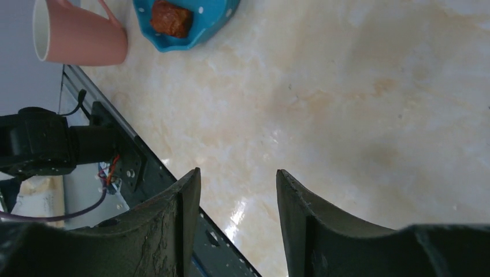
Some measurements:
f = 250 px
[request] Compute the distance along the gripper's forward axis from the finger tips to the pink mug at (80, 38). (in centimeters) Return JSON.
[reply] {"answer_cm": 23.9}
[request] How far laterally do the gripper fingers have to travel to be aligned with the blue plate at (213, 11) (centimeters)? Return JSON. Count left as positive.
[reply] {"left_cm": 2.8}
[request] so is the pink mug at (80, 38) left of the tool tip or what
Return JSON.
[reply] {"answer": true}
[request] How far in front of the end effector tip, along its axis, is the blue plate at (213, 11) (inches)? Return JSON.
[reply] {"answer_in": 7.2}
